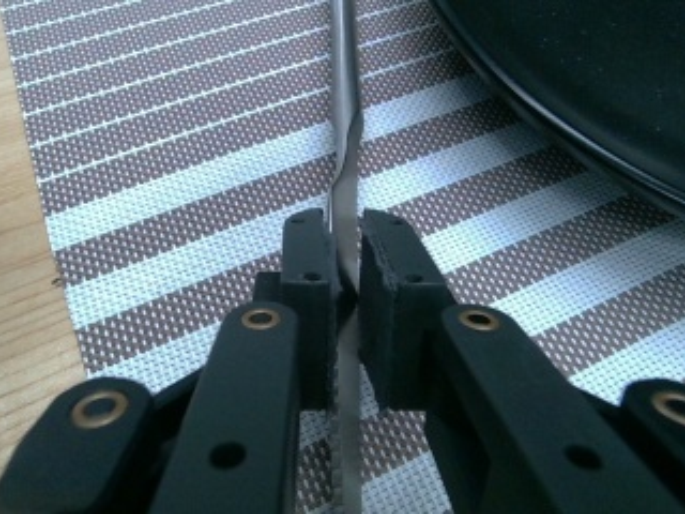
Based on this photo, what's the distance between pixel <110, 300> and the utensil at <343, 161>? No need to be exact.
Looks like 7 centimetres.

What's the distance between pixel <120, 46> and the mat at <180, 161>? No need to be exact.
Somewhere around 5 centimetres.

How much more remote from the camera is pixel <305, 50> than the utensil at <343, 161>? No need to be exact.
2 centimetres farther.

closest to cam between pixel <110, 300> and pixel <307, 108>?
Pretty sure it's pixel <110, 300>.

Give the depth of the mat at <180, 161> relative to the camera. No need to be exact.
Depth: 13 centimetres.

